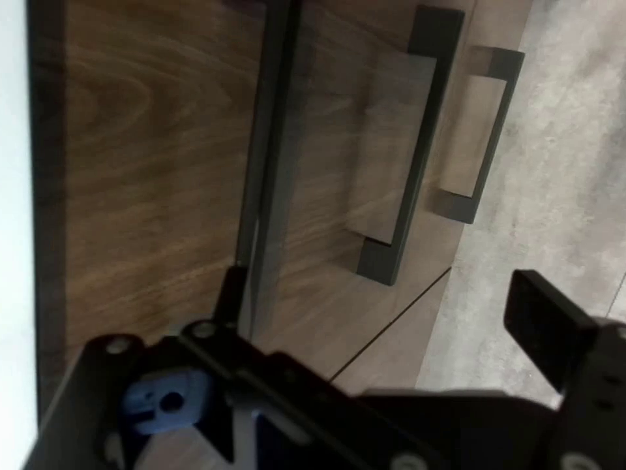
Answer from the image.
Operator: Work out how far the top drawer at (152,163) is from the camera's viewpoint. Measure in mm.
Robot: 180 millimeters.
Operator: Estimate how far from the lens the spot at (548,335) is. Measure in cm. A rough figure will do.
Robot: 14 centimeters.
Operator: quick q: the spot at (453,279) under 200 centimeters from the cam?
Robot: Yes.
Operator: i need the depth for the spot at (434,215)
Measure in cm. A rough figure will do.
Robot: 64 centimeters.
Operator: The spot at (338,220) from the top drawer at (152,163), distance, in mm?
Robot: 199 millimeters.
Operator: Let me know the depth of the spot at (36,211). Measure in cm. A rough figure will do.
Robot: 14 centimeters.
